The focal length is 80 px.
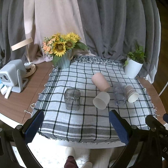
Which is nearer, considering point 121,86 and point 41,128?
point 41,128

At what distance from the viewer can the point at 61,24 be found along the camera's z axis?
18.60 inches

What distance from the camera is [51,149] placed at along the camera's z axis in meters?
0.642

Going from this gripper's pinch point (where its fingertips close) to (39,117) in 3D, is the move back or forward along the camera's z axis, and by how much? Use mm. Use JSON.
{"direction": "back", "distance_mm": 47}

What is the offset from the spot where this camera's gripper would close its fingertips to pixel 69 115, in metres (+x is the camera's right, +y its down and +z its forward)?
(-0.047, 0.094, 0.196)

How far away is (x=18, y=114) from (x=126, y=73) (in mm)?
781

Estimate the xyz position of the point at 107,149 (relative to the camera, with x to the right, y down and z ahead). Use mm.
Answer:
(324, 818, 724)

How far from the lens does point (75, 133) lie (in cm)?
26.4

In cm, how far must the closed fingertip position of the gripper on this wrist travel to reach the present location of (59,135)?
22.1

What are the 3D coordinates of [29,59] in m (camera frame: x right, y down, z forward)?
(-0.496, -0.231, 0.586)

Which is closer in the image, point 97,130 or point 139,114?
point 97,130

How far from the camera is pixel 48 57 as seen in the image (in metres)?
0.676

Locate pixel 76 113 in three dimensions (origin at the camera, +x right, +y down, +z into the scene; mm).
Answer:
(-31, 130, 332)

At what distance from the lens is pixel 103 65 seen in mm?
661

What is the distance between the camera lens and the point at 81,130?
27.7 centimetres

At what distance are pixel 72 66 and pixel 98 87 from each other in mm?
308

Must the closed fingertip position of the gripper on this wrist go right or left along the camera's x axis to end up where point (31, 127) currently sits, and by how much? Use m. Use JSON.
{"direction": "left", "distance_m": 0.041}

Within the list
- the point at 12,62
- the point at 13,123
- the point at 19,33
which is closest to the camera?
the point at 13,123

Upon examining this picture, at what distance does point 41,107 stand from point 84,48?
484 mm

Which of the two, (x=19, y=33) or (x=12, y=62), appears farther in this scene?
(x=19, y=33)

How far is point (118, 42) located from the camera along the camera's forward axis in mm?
506

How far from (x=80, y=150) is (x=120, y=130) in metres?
0.985

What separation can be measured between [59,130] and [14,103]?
327 mm

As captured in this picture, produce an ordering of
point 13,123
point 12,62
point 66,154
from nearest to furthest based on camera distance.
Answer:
point 13,123, point 12,62, point 66,154

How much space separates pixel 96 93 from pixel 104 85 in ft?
0.218

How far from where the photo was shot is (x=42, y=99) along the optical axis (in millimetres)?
370
